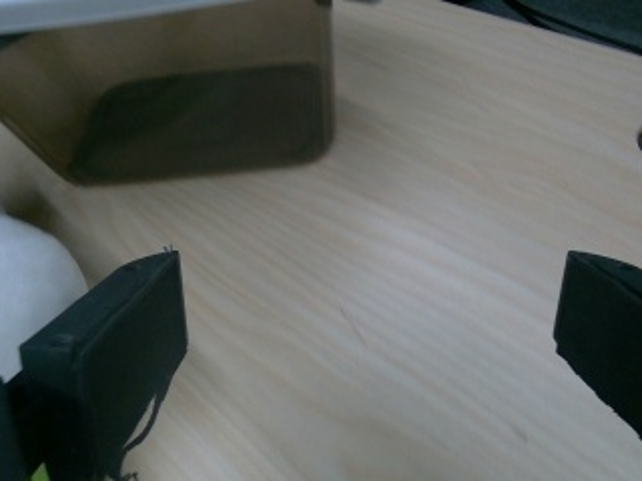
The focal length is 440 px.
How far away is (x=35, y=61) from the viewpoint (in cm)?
21.8

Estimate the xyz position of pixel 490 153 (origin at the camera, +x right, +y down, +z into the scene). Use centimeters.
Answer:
(11.1, -5.7, 28.2)

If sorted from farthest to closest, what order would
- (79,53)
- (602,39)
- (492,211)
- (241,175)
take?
(602,39) > (241,175) > (492,211) > (79,53)

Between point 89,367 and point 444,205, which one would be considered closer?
point 89,367

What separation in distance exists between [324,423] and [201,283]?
105 millimetres

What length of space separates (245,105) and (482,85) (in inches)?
7.22

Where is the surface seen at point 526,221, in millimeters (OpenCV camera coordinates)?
(118, -11, 247)

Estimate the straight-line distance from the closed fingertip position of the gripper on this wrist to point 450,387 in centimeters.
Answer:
11.8

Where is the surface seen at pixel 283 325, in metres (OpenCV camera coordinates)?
(-0.019, 0.044, 0.228)

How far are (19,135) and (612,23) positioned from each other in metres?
1.71

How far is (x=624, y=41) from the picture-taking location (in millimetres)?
1315

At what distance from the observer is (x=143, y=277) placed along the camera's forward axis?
0.08 metres

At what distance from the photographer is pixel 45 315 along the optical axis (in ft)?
0.57

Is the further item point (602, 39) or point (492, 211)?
point (602, 39)

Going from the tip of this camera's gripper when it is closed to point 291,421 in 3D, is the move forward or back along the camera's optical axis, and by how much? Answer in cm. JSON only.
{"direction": "forward", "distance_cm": 8.8}

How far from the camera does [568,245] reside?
235 millimetres

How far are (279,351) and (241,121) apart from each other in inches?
5.29

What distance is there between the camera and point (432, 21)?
1.245 ft

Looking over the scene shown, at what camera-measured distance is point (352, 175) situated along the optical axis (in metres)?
0.28

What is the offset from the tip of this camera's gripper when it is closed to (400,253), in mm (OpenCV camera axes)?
(33, 1, 133)

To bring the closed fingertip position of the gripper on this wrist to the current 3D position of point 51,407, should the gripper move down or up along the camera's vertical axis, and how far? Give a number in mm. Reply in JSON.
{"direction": "down", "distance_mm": 17}

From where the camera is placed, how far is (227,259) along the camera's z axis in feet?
0.85

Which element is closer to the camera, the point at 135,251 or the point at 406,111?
the point at 135,251

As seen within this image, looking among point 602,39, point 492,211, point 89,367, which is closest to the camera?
point 89,367

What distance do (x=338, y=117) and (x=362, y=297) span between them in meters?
0.15

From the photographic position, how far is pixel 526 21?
4.708ft

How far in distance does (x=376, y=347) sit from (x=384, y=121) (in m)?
0.17
